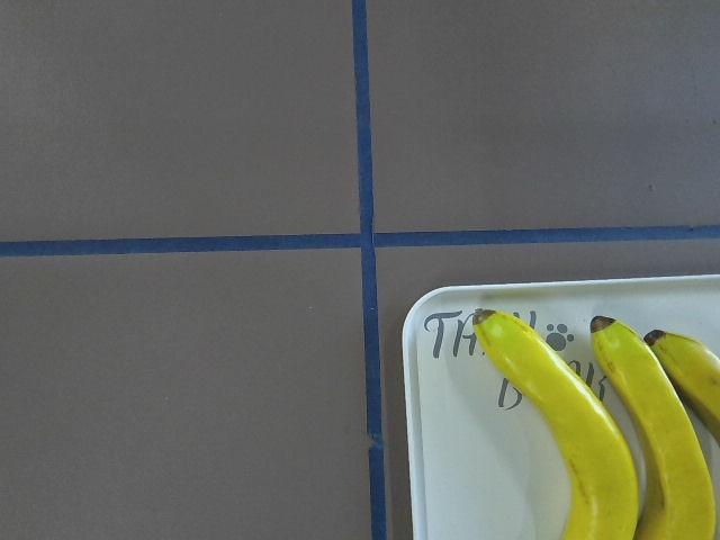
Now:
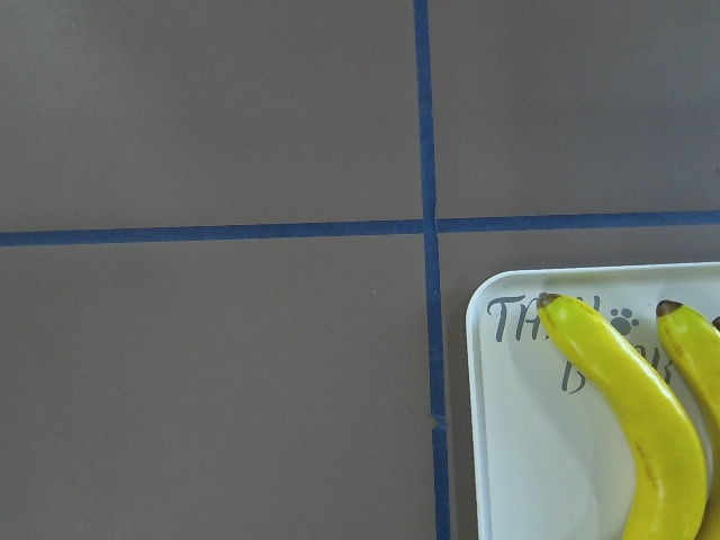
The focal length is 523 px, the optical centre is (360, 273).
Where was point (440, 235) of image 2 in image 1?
[377, 250]
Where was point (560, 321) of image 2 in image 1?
[495, 337]
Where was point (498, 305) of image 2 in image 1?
[436, 321]
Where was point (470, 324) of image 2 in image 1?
[407, 341]
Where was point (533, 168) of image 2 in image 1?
[471, 182]
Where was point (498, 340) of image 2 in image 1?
[436, 356]
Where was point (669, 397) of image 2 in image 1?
[601, 414]
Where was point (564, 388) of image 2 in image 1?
[500, 405]
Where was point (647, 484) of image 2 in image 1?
[581, 500]
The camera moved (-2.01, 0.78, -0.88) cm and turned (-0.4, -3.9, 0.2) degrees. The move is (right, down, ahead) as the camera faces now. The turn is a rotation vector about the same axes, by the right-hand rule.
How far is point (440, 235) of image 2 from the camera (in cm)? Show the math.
Match in image 1: (377, 250)
Lens distortion: small
With the camera's turn undone = (377, 250) rotated by (0.4, 3.9, -0.2) degrees = (413, 246)
Parallax in x = 413 - 440 = -27 px
Pixels from centre = 413 - 360 = 53 px
Depth = (focal length * move right - pixels from centre * move ahead) / parallax = (523 * (-2.01) - 53 * (-0.88)) / (-27) = (-1051.23 - (-46.64)) / (-27) = -1004.59 / (-27) = 37.2 cm
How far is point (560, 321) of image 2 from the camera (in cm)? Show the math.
Match in image 1: (495, 337)
Lens distortion: small
With the camera's turn undone = (495, 337) rotated by (0.4, 3.9, -0.2) degrees = (534, 334)
Parallax in x = 534 - 560 = -26 px
Pixels from centre = 534 - 360 = 174 px
Depth = (focal length * move right - pixels from centre * move ahead) / parallax = (523 * (-2.01) - 174 * (-0.88)) / (-26) = (-1051.23 - (-153.12)) / (-26) = -898.11 / (-26) = 34.5 cm
